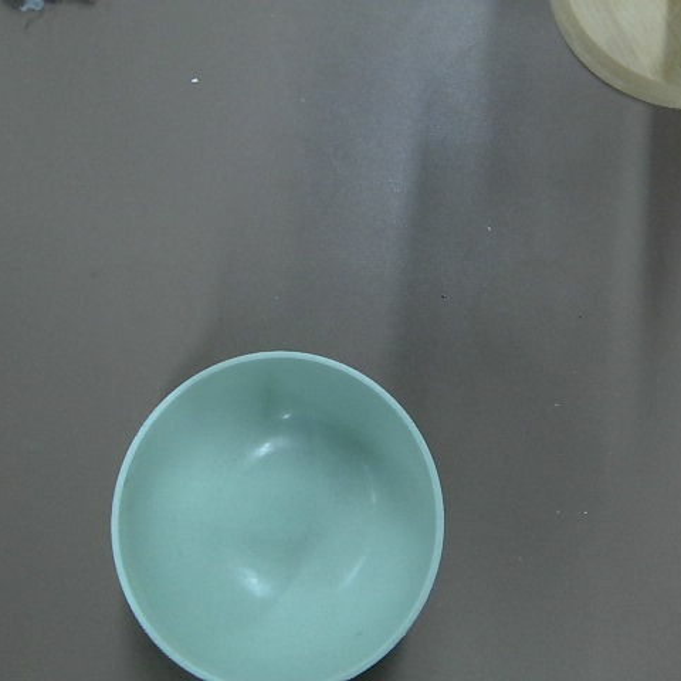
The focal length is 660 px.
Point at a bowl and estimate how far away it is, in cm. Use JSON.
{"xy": [277, 504], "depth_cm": 31.7}
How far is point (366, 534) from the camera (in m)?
0.31
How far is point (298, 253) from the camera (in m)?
0.35
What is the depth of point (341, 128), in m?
0.36
